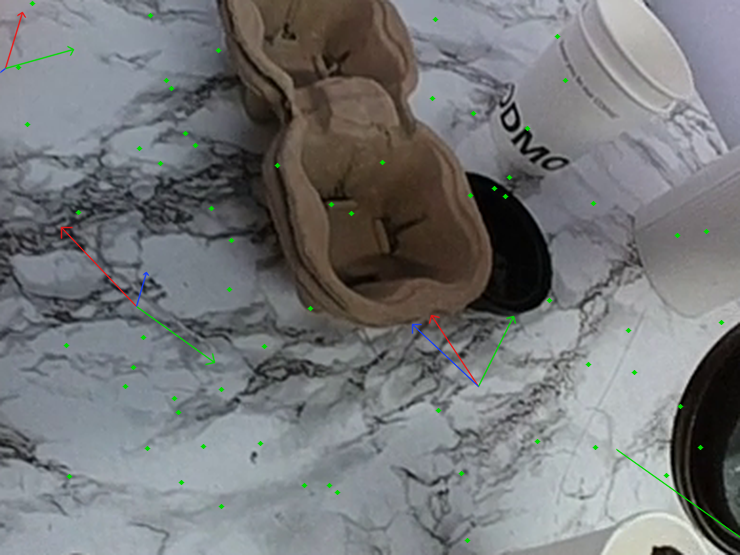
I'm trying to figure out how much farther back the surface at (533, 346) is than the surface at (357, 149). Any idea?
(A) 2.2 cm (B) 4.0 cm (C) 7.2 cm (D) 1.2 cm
C
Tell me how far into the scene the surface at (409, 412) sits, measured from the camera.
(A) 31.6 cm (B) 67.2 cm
A
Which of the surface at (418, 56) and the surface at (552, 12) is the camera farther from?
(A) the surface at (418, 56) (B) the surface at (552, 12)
B
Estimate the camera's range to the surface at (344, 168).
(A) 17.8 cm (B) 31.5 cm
B
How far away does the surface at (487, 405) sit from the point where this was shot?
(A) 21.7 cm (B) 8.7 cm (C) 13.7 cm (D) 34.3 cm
D
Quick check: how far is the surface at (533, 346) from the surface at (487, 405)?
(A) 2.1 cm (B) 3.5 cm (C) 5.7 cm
C
